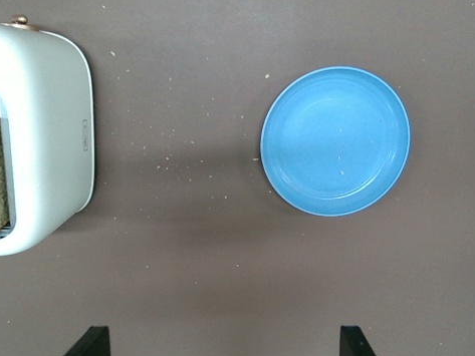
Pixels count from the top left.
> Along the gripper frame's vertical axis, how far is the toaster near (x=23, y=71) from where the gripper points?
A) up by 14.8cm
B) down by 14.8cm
A)
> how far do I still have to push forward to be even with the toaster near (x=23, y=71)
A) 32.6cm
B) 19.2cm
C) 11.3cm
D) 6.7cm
B)
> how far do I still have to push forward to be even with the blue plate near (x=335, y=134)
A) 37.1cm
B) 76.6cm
A)
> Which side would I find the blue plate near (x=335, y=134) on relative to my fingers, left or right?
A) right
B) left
A)
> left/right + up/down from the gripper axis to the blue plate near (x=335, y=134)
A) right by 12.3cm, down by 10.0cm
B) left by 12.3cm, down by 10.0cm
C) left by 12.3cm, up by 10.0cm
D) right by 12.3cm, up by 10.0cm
D)
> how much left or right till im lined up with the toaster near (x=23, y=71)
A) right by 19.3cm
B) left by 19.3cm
B)
